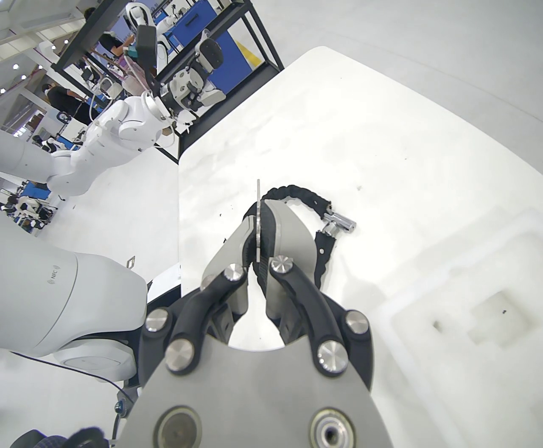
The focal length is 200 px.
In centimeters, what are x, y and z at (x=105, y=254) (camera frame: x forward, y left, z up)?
(225.9, 182.1, -45.6)

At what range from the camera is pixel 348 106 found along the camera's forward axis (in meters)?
0.409

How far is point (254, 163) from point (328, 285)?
332mm

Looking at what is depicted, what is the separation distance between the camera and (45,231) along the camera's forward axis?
14.899ft

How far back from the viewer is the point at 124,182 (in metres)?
3.080

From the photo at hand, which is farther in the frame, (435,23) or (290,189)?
(435,23)

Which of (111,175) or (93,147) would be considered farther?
(111,175)

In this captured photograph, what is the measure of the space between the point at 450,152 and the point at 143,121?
1.821ft

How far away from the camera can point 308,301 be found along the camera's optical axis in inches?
2.85

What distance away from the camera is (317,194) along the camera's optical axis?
330 millimetres

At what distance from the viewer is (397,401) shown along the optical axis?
186 millimetres

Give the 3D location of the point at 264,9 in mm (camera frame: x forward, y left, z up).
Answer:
(3131, -27, 3439)

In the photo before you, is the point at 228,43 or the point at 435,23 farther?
the point at 228,43

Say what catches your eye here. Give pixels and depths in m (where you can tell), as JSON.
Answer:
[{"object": "foam tray", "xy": [466, 305], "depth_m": 0.167}, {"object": "key", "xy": [258, 220]}]

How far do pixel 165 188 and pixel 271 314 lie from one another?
7.877 feet

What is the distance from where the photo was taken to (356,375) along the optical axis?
0.052m

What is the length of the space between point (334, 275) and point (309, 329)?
0.238m

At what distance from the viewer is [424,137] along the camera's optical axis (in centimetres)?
29.4
